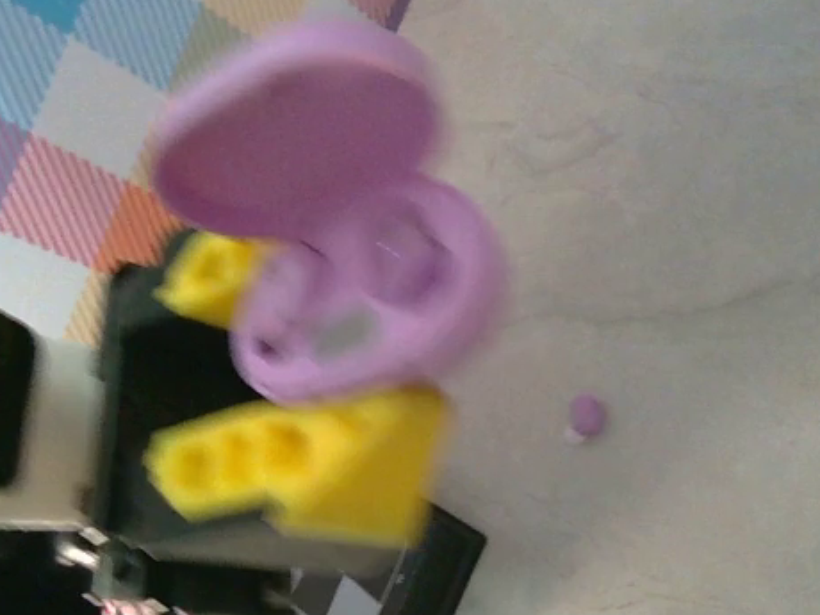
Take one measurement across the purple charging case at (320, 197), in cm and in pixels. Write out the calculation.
Actual span ≈ 6.0 cm
Opposite edges: (258, 43), (395, 384)
Apparent span = √((395 − 258)² + (384 − 43)²) = 367 px
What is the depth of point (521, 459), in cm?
40.8
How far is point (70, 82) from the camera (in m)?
0.597
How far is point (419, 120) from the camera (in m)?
0.121
